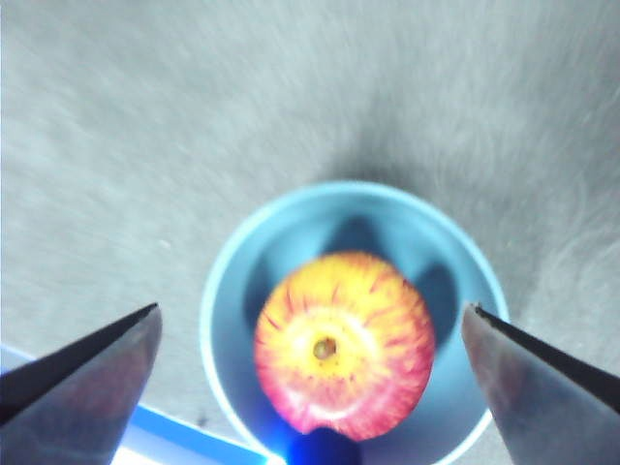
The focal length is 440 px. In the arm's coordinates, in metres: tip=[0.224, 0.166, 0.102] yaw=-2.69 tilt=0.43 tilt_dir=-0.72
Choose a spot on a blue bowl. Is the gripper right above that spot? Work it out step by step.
Blue bowl: at (227, 290)
Spot straight below the gripper: (330, 303)
Offset right in the picture: about -0.048 m
Offset up in the picture: about 0.002 m
Picture right, in the arm's axes = (cos(yaw), sin(yaw)) = (cos(-2.69), sin(-2.69)) = (-0.900, -0.436)
Picture up, in the arm's axes = (-sin(yaw), cos(yaw)) = (0.436, -0.900)
Move = offset right * picture right + offset up * picture up = -0.048 * (-0.900, -0.436) + 0.002 * (0.436, -0.900) = (0.044, 0.019) m
Target = tip + move = (0.224, 0.166) + (0.044, 0.019) = (0.268, 0.185) m
Distance to move = sqrt(0.044^2 + 0.019^2) = 0.048 m
Lined up (within 0.02 m)? 0.048 >= 0.02, so no
